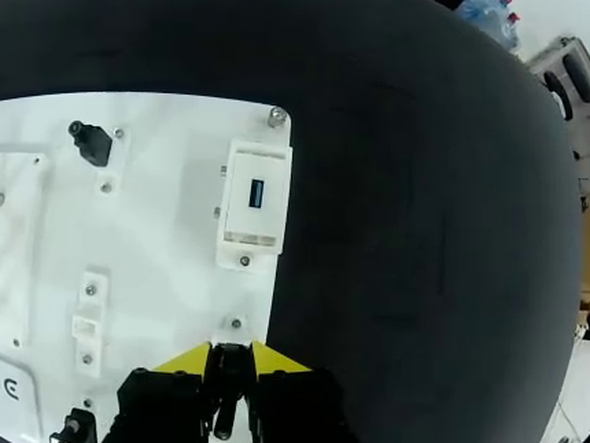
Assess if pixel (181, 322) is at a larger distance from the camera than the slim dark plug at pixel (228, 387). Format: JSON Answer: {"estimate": true}
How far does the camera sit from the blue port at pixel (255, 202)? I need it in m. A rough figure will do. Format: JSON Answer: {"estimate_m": 0.12}
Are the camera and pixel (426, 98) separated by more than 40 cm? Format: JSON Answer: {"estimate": false}
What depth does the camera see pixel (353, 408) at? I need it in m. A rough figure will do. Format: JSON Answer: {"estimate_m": 0.15}
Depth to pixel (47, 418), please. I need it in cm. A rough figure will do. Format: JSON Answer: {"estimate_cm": 10}
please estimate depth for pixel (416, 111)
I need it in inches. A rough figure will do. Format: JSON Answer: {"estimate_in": 8}
